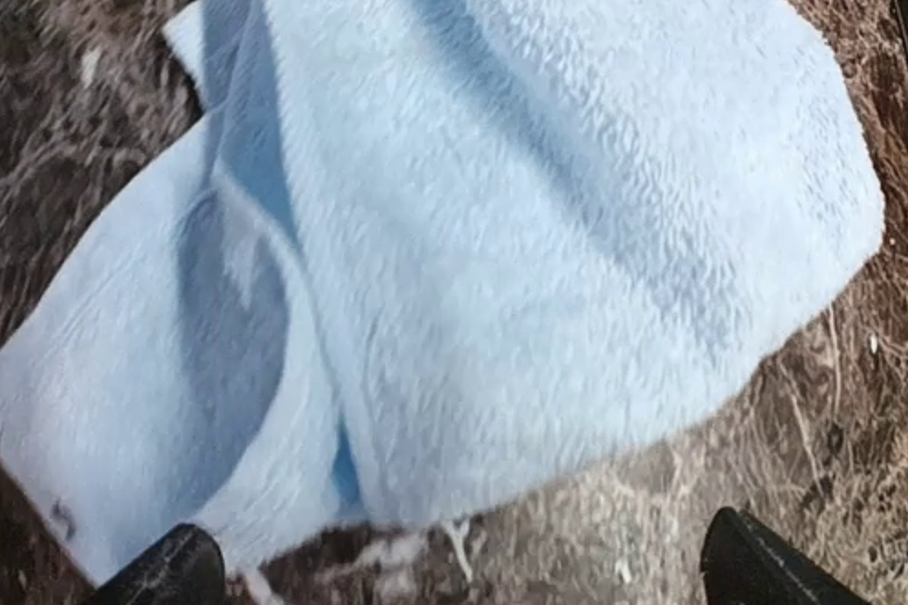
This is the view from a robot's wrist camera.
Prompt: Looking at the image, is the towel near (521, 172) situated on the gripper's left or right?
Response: Right

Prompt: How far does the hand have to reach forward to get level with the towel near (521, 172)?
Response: Roughly 2in

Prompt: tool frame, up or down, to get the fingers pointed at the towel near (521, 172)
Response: Up

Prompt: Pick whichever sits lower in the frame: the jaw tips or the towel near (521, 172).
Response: The jaw tips

